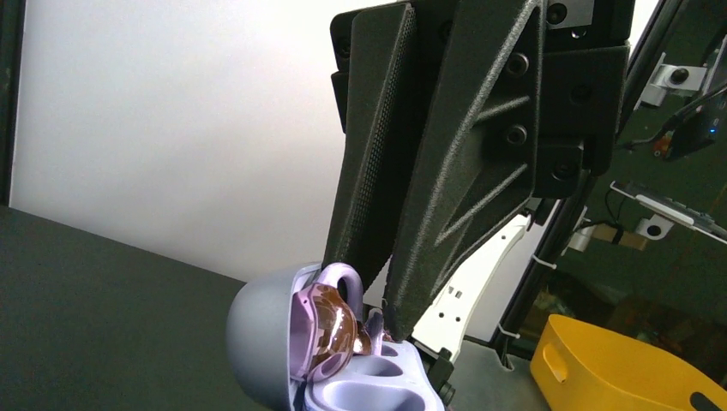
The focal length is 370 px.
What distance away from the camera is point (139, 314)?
1.699ft

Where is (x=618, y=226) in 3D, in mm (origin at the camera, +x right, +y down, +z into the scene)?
(477, 34, 700)

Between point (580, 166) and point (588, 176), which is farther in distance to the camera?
point (588, 176)

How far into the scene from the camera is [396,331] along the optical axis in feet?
0.285

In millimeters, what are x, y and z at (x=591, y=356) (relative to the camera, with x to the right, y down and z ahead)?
(437, 288, 716)

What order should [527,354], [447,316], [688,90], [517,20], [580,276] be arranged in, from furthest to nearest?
[580,276]
[527,354]
[688,90]
[447,316]
[517,20]

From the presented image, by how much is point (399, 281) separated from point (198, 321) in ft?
1.790

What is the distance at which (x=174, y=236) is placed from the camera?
0.689 metres

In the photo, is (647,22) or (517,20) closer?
(517,20)

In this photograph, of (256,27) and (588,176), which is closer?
(256,27)

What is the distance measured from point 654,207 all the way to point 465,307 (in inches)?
15.45

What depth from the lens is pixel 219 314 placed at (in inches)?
22.75

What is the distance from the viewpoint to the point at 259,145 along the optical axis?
64.3 cm

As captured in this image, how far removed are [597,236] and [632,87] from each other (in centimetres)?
26.6

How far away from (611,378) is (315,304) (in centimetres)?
87.1

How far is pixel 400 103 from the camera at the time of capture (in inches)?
3.96

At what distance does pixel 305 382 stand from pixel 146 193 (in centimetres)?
71.7

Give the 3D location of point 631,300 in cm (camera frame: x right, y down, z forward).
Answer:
(194.6, 68.0, 271.2)

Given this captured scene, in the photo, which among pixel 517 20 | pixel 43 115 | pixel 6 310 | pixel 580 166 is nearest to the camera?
pixel 517 20

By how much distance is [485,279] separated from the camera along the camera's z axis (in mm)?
421

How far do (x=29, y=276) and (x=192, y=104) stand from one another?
1.128ft

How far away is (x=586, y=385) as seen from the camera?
0.555 m

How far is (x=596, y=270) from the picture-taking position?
8.760ft
